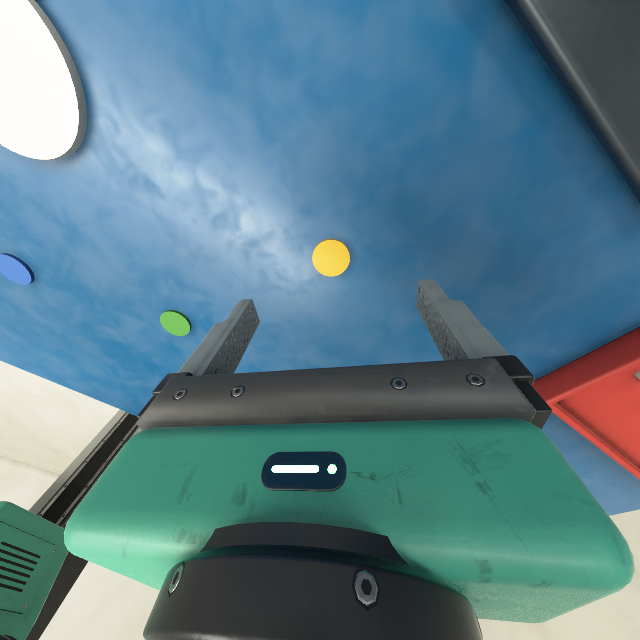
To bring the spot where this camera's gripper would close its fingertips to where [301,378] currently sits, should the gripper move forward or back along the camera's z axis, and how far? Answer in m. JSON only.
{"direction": "back", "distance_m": 0.087}

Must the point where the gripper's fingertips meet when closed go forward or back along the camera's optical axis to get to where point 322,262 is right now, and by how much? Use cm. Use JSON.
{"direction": "forward", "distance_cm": 9.2}

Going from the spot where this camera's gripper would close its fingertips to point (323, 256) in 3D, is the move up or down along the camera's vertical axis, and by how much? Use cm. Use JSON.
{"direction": "up", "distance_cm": 5.5}

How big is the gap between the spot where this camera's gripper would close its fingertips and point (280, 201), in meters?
0.131

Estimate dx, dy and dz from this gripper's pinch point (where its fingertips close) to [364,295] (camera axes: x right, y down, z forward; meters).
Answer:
(0.043, -0.017, 0.114)

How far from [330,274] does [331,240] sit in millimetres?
37

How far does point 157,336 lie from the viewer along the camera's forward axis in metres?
0.340

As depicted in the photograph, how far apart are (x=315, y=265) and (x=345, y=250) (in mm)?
36

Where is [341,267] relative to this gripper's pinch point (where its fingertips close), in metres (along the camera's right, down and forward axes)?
(0.015, -0.045, 0.093)

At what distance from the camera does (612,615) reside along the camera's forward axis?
176.9 cm

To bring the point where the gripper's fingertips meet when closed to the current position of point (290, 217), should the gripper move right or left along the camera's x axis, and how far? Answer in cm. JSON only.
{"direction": "left", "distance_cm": 3.8}

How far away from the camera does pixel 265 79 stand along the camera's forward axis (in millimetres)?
183

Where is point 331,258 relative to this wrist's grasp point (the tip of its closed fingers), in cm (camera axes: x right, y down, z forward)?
(0.3, -5.3, 8.9)

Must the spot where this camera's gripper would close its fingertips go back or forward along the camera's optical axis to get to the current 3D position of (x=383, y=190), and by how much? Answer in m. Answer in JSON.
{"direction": "forward", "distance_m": 0.054}

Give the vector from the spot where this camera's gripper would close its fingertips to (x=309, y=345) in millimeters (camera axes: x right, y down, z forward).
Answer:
(-23, 47, 163)

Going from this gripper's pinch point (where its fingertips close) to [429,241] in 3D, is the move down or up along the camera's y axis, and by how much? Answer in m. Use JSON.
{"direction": "up", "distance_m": 0.067}

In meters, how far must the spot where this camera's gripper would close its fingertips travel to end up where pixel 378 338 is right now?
0.166

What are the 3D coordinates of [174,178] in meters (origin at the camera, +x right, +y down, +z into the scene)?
(-0.138, -0.135, 0.226)

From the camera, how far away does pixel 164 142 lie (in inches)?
8.29

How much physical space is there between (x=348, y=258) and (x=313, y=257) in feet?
0.122
